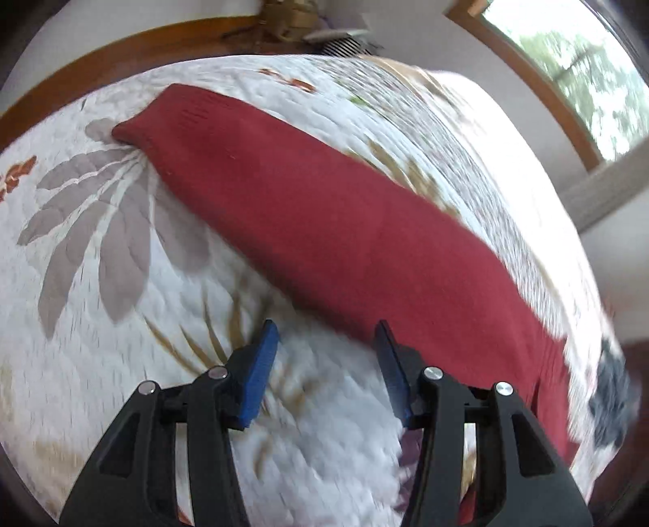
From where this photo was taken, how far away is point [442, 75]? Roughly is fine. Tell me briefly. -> In camera coordinates, point [442, 75] has a depth of 24 inches.
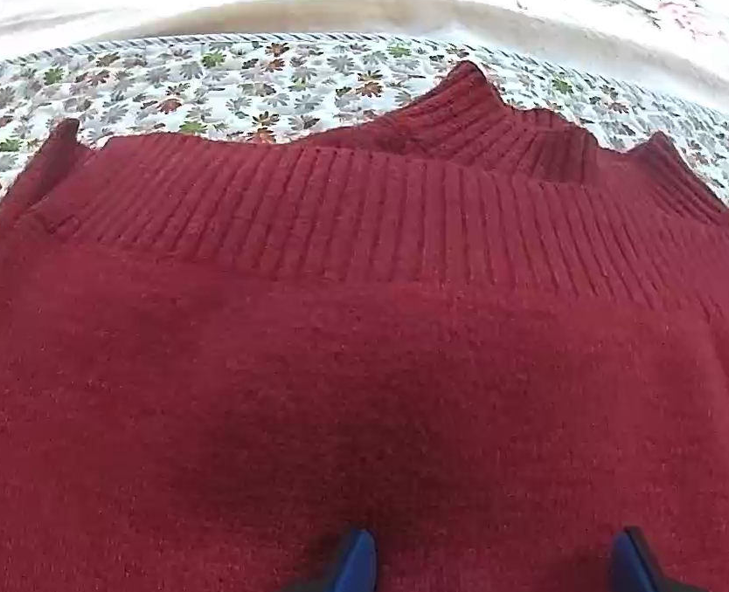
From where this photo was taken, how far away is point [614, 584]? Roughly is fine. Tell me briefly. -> In camera coordinates, point [614, 584] has a depth of 4 inches.
